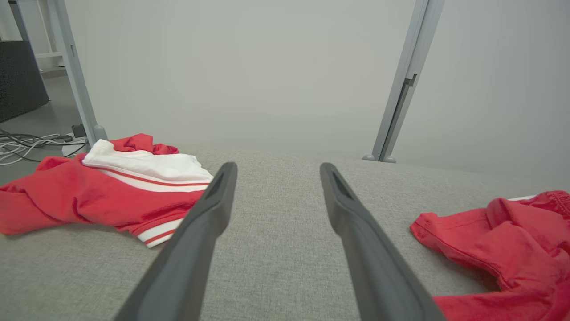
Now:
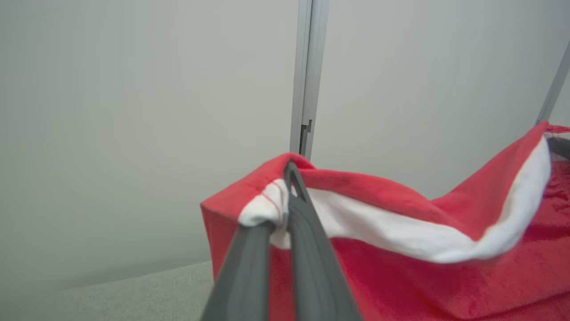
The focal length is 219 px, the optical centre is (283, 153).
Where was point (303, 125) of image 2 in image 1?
[406, 79]
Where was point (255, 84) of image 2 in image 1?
[368, 33]
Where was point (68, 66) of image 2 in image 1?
[240, 10]
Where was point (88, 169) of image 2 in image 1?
[237, 88]
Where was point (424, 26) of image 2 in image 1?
out of view
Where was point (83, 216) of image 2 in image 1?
[226, 122]
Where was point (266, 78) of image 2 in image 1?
[378, 29]
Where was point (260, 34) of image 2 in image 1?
out of view
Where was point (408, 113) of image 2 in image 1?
[523, 81]
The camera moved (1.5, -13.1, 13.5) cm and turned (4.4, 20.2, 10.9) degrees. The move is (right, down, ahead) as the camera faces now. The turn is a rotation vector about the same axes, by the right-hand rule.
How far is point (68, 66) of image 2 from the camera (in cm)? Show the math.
Same point in image 1: (240, 10)
Lens distortion: too large to triangulate
Depth by eye ≈ 36.9 cm
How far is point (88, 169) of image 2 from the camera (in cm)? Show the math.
Same point in image 1: (237, 88)
Lens distortion: too large to triangulate
Depth by eye ≈ 44.0 cm
